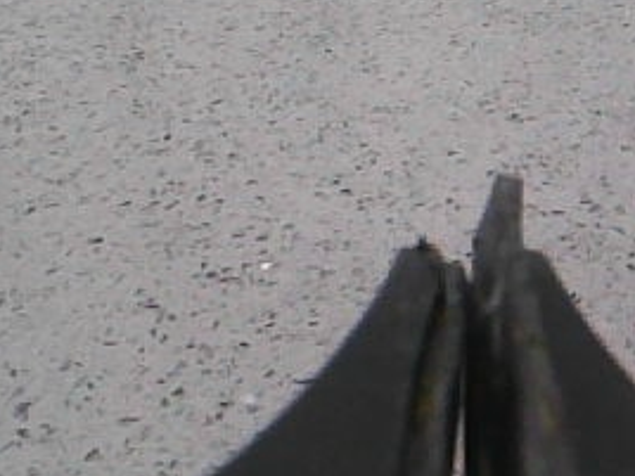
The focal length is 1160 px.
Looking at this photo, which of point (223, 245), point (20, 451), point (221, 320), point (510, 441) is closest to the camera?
point (510, 441)

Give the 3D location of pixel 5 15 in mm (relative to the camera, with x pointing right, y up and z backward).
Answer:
(-93, 68, -363)

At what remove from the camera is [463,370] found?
116 millimetres

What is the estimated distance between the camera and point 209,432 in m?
0.212

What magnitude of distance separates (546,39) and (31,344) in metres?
0.164

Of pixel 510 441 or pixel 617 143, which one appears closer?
pixel 510 441

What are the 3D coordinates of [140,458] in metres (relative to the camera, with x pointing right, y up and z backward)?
(-0.029, -0.036, -0.209)

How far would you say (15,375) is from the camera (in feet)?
0.752

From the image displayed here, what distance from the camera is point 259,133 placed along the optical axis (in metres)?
0.292

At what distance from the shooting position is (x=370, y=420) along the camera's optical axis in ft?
0.282

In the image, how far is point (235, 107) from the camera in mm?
304

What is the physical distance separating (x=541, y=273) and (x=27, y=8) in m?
0.287

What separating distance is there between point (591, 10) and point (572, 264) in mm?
124

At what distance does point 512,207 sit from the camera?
0.137m

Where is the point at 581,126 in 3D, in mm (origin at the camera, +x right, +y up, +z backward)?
(65, 27, -282)

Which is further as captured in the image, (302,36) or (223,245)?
(302,36)

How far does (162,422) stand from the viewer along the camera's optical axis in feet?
0.704

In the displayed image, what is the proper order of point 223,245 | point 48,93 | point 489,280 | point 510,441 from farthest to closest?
point 48,93, point 223,245, point 489,280, point 510,441

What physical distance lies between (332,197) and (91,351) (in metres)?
0.063

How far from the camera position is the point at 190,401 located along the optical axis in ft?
0.716

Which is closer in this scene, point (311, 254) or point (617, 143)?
point (311, 254)

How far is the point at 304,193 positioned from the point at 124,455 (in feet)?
0.262

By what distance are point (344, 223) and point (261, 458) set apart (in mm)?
178
